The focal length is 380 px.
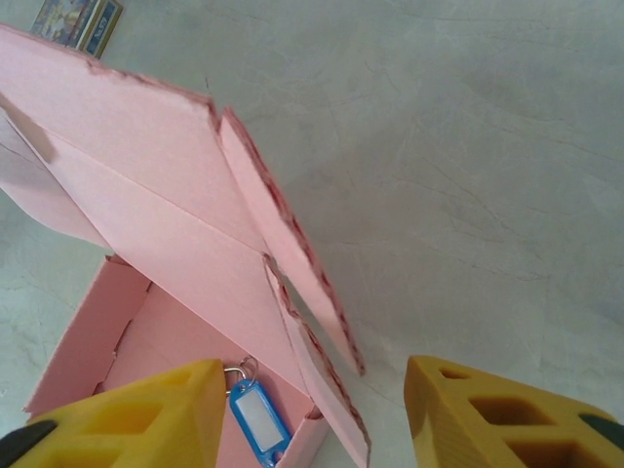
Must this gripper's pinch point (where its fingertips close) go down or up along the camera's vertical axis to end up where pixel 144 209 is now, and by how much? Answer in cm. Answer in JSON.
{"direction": "up", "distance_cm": 4.3}

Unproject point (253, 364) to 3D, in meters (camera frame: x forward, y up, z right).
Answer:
(0.215, -0.073, -0.030)

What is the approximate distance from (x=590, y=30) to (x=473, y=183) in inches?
3.63

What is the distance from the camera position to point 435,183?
0.199 meters

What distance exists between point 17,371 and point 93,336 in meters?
0.117

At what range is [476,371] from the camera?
8.0 cm

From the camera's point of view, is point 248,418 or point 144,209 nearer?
point 144,209

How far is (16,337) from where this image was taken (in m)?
0.300

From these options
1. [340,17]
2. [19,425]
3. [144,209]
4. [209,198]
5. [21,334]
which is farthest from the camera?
[21,334]

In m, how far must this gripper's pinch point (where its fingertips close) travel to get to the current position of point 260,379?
0.129

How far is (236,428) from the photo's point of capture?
21.1 cm

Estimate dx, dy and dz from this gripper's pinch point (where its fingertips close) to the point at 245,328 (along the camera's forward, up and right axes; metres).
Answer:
(0.053, 0.000, -0.025)

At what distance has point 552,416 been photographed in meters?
0.062

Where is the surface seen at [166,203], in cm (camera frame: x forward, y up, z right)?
(9.5, 0.8, -3.5)

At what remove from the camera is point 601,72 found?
0.590 feet

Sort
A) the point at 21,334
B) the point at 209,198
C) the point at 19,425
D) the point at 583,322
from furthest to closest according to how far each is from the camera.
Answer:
the point at 21,334
the point at 19,425
the point at 583,322
the point at 209,198

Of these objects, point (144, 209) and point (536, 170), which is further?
point (536, 170)

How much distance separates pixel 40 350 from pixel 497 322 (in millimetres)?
313

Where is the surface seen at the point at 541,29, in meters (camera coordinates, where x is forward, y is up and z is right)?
(0.195, 0.106, 0.120)

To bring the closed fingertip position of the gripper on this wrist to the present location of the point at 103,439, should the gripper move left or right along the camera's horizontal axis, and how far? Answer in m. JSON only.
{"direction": "left", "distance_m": 0.033}

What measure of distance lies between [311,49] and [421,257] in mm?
154

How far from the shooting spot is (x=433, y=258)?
191 mm

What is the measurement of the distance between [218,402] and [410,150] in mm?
165

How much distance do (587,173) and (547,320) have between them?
7.0 cm

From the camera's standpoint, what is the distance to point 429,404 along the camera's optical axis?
0.076m

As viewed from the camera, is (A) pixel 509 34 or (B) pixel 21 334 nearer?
(A) pixel 509 34

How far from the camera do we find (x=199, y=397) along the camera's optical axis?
2.97 inches
